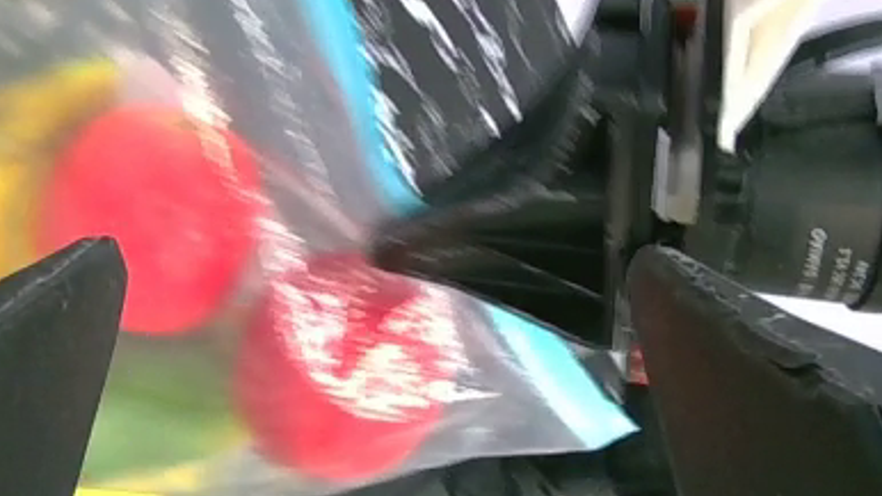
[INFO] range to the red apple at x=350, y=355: 29.2 cm.
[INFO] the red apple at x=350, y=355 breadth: 7.0 cm.
